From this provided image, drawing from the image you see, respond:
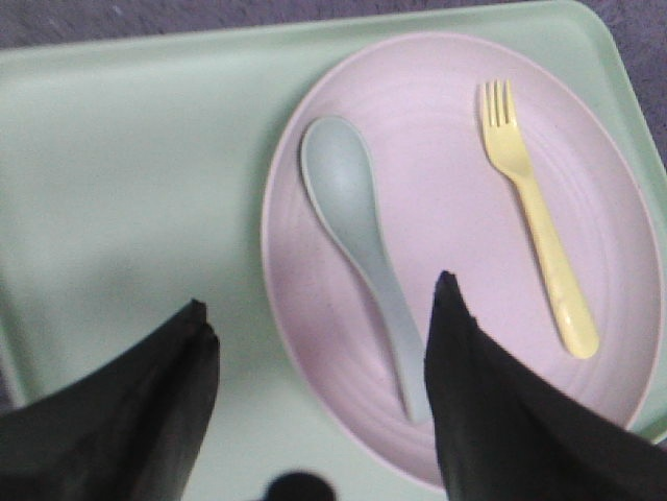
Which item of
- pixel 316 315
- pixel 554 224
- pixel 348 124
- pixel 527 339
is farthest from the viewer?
pixel 554 224

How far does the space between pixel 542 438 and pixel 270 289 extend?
5.71 inches

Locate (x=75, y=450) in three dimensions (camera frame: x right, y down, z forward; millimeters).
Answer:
(-32, 27, 63)

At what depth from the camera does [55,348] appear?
7.65 inches

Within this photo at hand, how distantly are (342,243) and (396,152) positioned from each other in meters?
0.061

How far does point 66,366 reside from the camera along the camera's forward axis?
195 millimetres

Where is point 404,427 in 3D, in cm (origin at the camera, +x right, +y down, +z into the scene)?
(3.3, 9.2, 23.8)

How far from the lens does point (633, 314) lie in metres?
0.292

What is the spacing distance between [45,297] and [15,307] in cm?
1.0

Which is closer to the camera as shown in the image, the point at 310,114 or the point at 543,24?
the point at 310,114

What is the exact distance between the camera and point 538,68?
0.292 metres

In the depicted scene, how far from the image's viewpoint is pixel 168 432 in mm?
89

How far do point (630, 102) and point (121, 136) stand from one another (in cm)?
31.0

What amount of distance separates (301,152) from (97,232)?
9.3 cm

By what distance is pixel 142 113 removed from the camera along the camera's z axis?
0.222 metres

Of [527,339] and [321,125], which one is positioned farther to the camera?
[527,339]

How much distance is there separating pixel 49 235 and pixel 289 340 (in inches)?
4.02

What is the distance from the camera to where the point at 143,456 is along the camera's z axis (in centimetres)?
8.0

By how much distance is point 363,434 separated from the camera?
0.686 ft

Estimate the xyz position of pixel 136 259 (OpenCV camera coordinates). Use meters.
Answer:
(-0.081, 0.013, 0.210)

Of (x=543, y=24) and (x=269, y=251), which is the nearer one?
(x=269, y=251)

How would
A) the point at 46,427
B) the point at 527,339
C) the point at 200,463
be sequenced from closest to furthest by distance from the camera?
1. the point at 46,427
2. the point at 200,463
3. the point at 527,339

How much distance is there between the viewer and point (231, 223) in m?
0.226
